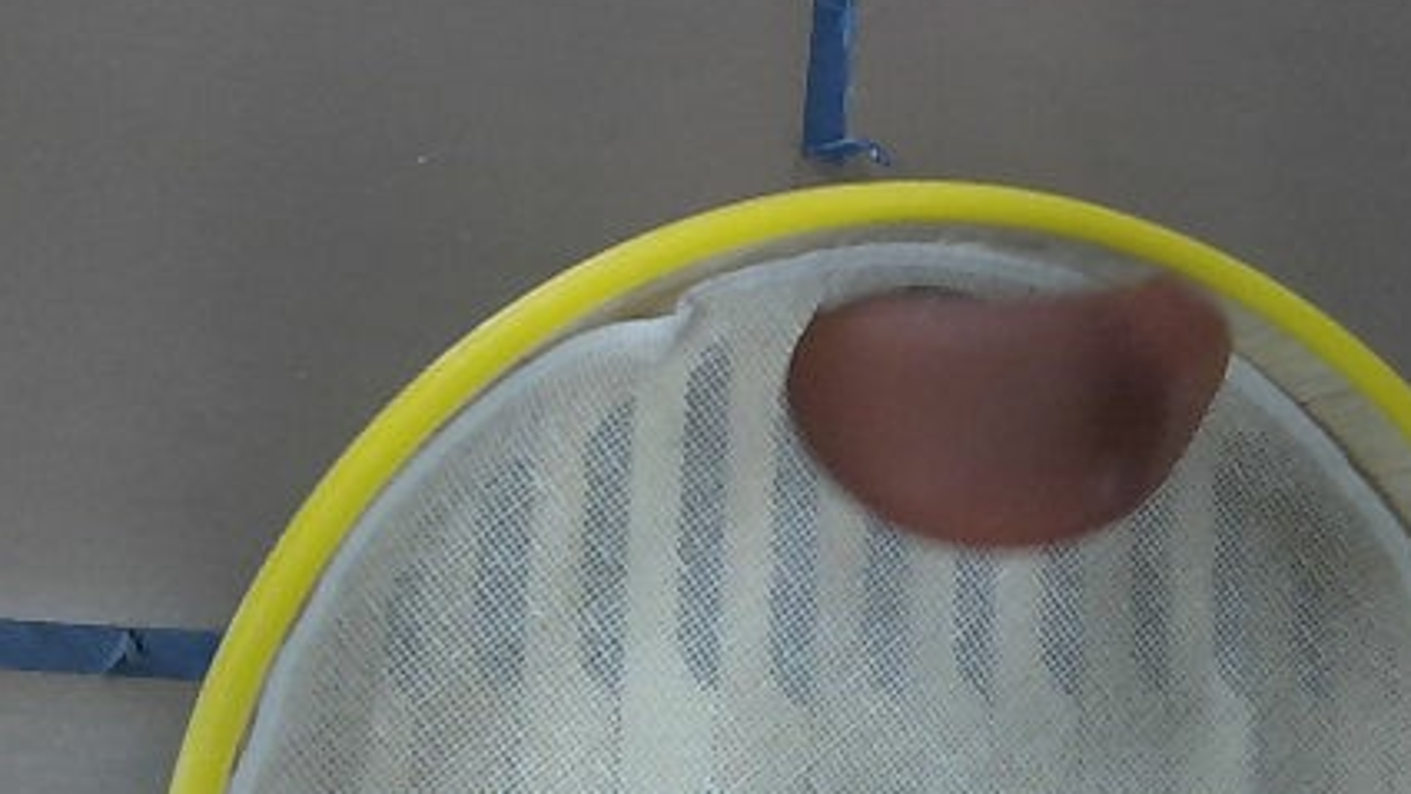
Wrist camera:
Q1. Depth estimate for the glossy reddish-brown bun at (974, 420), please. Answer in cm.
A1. about 27 centimeters

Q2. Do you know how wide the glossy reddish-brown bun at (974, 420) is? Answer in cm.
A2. about 4 centimeters

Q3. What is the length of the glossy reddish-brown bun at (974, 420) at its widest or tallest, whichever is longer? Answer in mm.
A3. about 74 millimeters

